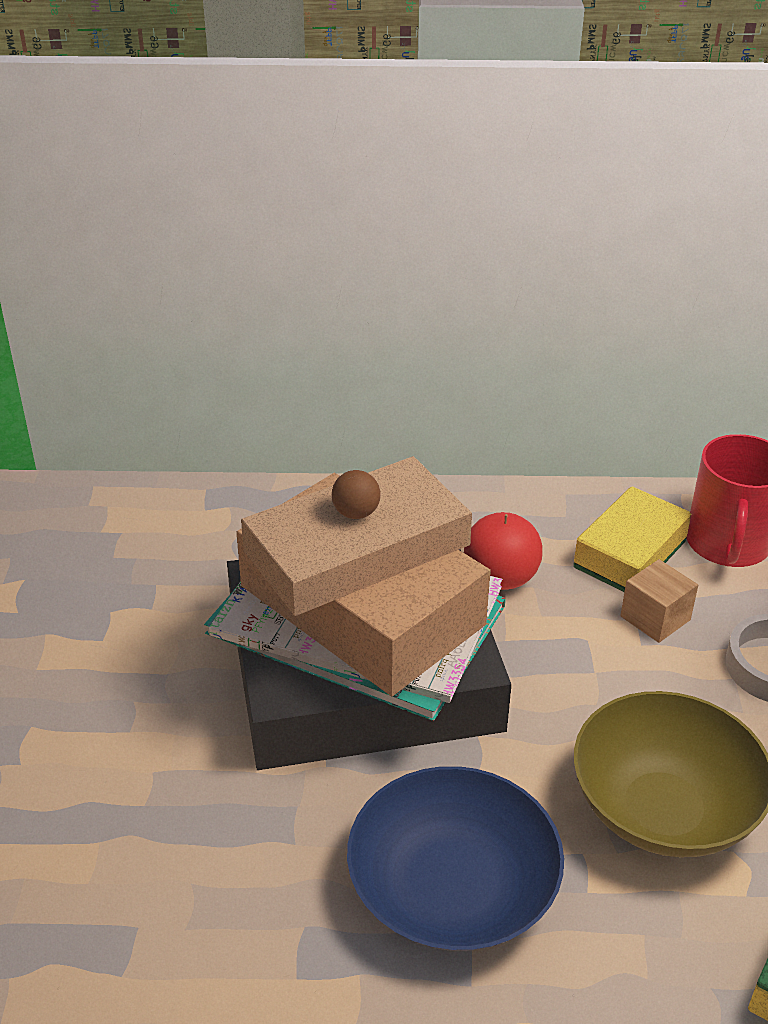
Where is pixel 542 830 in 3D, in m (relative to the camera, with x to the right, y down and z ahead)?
(0.123, 0.248, 0.980)

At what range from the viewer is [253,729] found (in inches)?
40.39

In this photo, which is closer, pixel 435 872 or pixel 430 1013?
pixel 430 1013

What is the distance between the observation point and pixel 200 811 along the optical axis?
1028 millimetres

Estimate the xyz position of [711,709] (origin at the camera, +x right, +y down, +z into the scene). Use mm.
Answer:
(273, 165, 1050)

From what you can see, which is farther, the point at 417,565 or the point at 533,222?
the point at 533,222

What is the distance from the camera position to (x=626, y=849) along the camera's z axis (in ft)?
3.285

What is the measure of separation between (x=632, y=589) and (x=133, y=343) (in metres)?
0.676

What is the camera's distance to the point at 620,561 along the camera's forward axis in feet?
3.977

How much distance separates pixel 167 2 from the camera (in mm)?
3527

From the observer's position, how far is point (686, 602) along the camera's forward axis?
1174mm

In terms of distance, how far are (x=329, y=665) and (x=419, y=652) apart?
8.3 centimetres

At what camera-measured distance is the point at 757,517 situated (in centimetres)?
122.1

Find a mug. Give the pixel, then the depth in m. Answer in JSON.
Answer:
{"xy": [730, 506], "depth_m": 1.217}

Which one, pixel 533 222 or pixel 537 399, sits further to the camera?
pixel 537 399

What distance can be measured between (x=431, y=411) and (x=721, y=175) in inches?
17.11

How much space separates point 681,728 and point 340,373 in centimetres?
64.8

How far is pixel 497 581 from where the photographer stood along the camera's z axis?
3.675 feet

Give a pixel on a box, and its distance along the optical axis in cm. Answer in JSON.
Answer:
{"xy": [355, 550], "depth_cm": 99.8}
